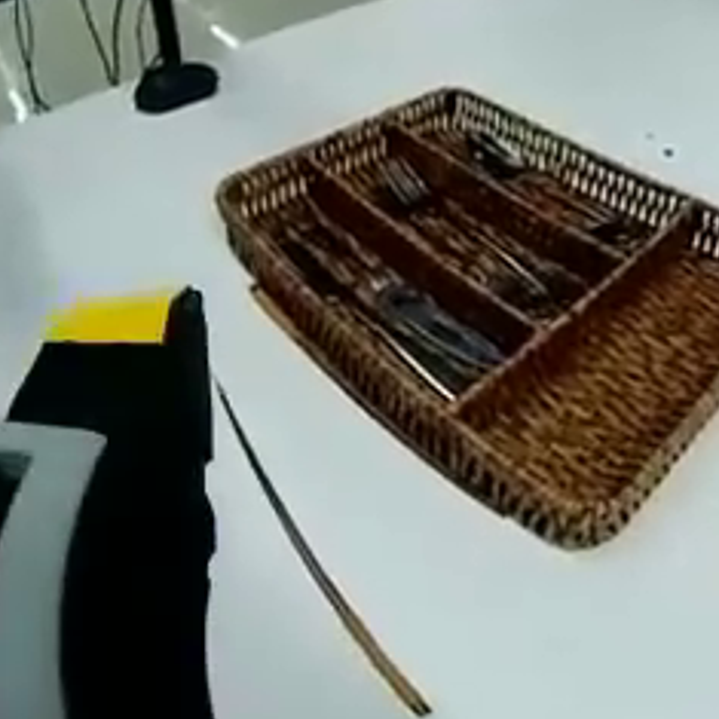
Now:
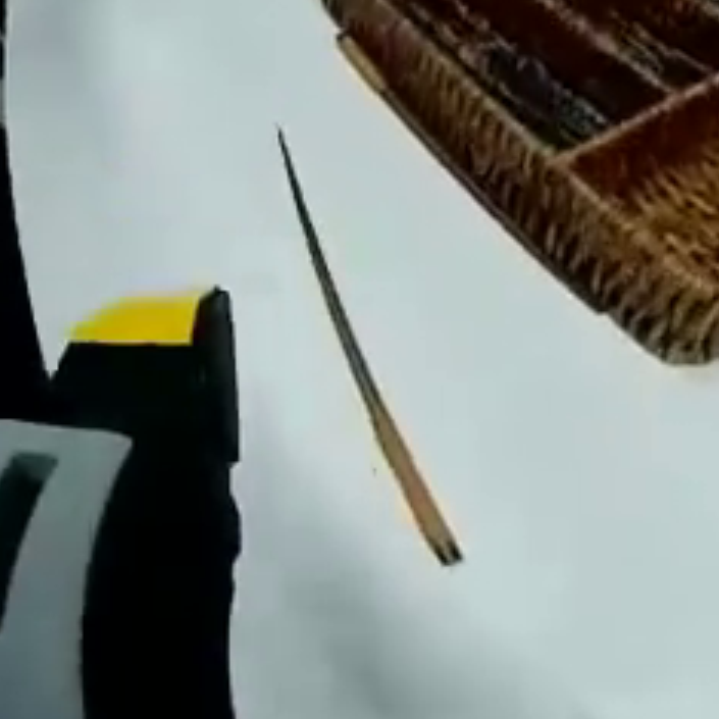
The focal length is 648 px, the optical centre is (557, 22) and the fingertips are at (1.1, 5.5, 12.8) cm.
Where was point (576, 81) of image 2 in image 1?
[460, 312]
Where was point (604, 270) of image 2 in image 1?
[499, 487]
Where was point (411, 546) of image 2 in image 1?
[389, 704]
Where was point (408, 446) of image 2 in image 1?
[368, 630]
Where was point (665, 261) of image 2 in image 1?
[543, 488]
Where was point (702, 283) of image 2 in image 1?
[573, 502]
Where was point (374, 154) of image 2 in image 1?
[297, 392]
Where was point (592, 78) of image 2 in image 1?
[471, 310]
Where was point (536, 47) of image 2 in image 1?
[422, 281]
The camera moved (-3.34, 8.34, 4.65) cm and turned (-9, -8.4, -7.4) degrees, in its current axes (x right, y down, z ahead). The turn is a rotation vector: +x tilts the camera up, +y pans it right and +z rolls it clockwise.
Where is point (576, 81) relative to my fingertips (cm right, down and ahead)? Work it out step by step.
Match in image 1: (460, 312)
Lens distortion: too large to triangulate
Depth ≈ 36.2 cm
Right of the camera = (x − centre x) × depth ÷ focal length = (576 − 557) × 36.2 ÷ 648 = 1.1 cm
Down from the camera = (y − centre y) × depth ÷ focal length = (81 − 22) × 36.2 ÷ 648 = 3.3 cm
Offset = (right, down, depth) − fingertips = (1.1, 3.3, 36.2) − (1.1, 5.5, 12.8) = (0.0, -2.2, 23.4) cm
Would closing now pinch that exact spot? no
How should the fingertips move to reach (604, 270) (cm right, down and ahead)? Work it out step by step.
Match in image 1: (499, 487)
Lens distortion: too large to triangulate
Depth ≈ 24.6 cm
Right of the camera ≈ 1.9 cm
Down from the camera ≈ 10.0 cm
Offset = (right, down, depth) − fingertips = (1.9, 10.0, 24.6) − (1.1, 5.5, 12.8) = (0.8, 4.5, 11.8) cm
Would closing now pinch that exact spot? no
